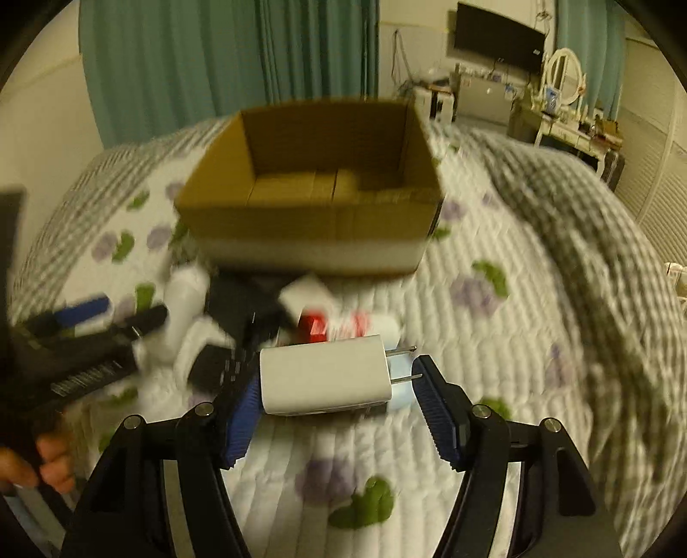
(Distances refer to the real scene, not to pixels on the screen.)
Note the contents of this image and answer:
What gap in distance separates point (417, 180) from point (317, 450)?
10.07 inches

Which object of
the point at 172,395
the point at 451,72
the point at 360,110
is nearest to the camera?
the point at 172,395

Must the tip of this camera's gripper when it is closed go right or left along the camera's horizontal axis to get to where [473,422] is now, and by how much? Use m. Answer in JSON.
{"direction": "right", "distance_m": 0.038}

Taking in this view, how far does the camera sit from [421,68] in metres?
1.412

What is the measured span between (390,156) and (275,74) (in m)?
2.099

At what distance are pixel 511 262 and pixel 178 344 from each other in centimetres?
33.2

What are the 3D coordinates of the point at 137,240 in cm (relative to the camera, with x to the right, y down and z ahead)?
(-27.2, -6.4, 26.9)

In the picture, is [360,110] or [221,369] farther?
[360,110]

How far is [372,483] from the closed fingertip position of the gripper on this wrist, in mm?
93

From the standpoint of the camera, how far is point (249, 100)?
4.951 feet

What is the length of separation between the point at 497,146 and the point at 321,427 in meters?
0.513

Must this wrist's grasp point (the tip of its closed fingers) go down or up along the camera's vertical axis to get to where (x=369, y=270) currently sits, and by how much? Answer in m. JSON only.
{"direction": "up", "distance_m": 0.054}

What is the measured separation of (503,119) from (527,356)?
6.247 ft

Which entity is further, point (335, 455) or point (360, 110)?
point (360, 110)

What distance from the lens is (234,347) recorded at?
0.696 ft

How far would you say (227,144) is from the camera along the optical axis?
0.253 m

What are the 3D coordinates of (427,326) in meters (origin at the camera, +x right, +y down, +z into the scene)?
(0.075, 0.034, 0.224)

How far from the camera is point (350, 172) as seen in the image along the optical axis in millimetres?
345

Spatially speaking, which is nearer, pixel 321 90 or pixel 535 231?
pixel 535 231

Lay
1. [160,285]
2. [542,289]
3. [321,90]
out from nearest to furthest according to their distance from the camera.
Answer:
[542,289]
[160,285]
[321,90]

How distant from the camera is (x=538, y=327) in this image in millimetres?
191

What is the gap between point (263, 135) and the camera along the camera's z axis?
29.7cm

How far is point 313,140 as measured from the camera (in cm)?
30.9

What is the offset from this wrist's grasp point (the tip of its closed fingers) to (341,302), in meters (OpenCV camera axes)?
(-0.003, -0.023, 0.122)

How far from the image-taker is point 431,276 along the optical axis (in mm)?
258

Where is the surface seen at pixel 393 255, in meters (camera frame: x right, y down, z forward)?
(0.043, -0.029, 0.224)

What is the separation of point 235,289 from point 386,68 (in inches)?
84.22
